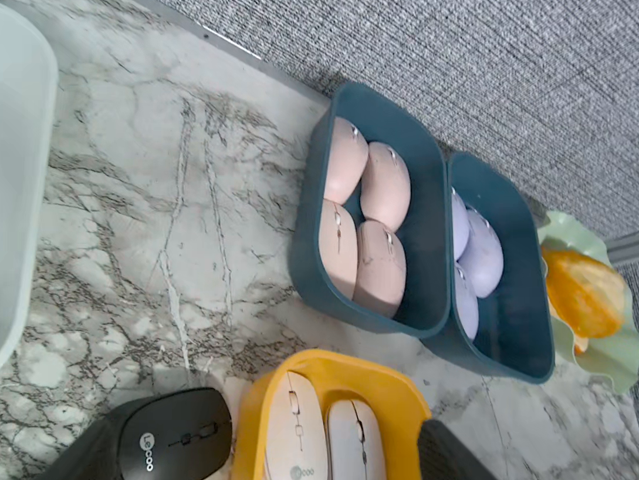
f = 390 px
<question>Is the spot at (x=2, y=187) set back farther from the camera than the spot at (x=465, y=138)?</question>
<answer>no</answer>
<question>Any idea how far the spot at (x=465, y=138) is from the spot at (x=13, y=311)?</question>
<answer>approx 574mm</answer>
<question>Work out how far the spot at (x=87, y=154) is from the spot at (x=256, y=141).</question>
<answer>Approximately 167mm.</answer>
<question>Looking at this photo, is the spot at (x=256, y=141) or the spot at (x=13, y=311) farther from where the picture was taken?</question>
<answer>My answer is the spot at (x=256, y=141).</answer>
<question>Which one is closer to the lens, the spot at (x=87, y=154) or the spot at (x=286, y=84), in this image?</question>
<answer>The spot at (x=87, y=154), by the look of it.</answer>
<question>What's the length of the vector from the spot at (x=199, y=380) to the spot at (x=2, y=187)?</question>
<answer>199mm</answer>
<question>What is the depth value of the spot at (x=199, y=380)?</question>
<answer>Close to 301mm.</answer>
